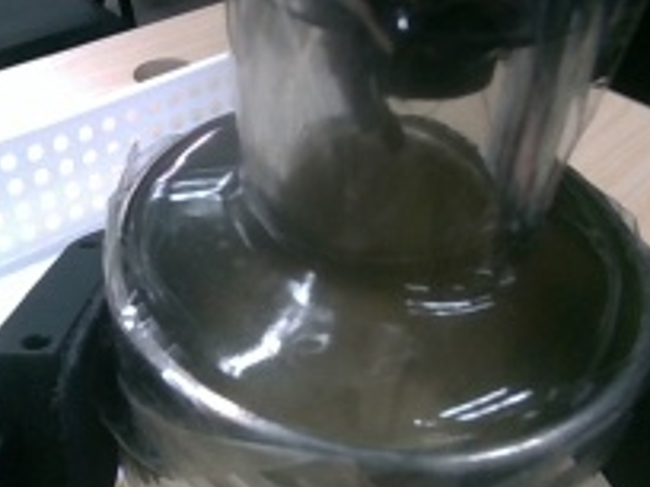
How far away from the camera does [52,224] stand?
1.205 feet

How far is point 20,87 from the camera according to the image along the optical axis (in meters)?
0.51

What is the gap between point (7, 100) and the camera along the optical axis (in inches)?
19.62

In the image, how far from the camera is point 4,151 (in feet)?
1.08

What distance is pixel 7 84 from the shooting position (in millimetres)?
514

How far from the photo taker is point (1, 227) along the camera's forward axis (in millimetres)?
348
